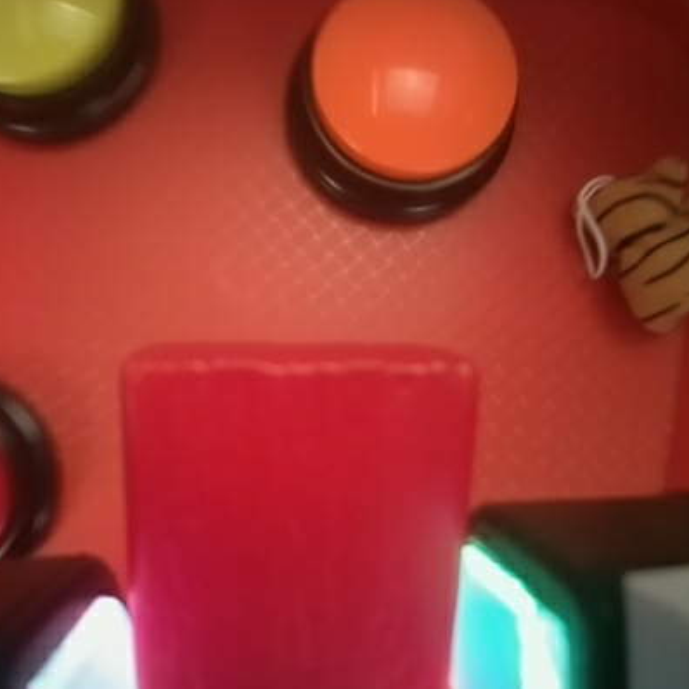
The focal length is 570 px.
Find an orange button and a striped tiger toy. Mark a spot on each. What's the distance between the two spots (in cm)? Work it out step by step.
Orange button: at (414, 59), depth: about 18.0 cm
Striped tiger toy: at (641, 225), depth: about 19.6 cm
Offset across the image: about 9.7 cm
Depth offset = 19.6 - 18.0 = 1.6 cm
Total distance = sqrt(offset across the image^2 + depth offset^2) = sqrt(9.7^2 + 1.6^2) = 9.8 cm
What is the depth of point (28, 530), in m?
0.215
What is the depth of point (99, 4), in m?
0.183
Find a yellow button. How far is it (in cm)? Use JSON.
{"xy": [26, 30], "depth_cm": 18.2}
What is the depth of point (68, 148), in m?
0.218
